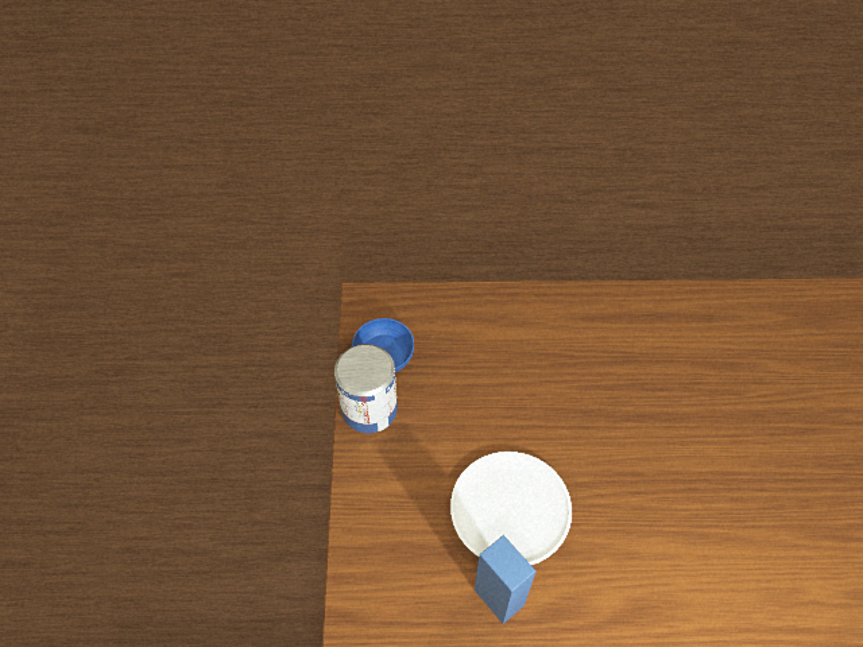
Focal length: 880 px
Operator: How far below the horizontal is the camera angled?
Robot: 57 deg
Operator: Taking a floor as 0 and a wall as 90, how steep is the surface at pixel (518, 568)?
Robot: 0 deg
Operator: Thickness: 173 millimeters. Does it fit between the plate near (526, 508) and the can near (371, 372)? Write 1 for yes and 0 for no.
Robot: 0
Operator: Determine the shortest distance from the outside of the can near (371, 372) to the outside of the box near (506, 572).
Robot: 232 millimeters
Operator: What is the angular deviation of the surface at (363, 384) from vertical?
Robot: 89 deg
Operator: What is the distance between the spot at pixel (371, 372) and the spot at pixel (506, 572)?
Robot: 294 millimeters
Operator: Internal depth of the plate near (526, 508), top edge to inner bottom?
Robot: 9 millimeters
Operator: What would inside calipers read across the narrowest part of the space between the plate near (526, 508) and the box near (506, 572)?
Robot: 5 millimeters
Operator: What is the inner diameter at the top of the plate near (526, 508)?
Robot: 141 millimeters
